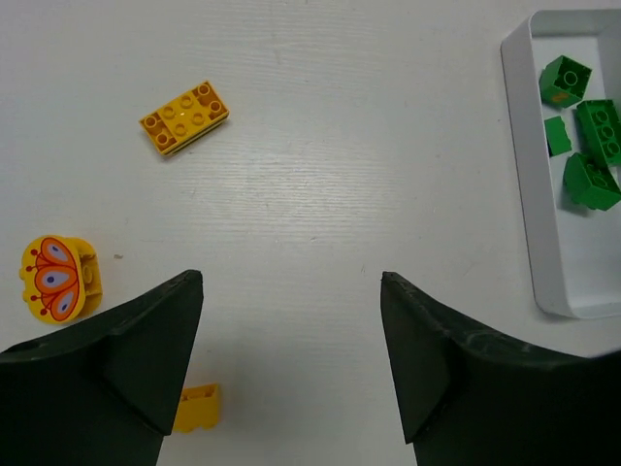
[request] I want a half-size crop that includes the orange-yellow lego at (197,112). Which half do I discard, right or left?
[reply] right
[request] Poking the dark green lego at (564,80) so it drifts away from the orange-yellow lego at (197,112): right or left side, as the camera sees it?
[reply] left
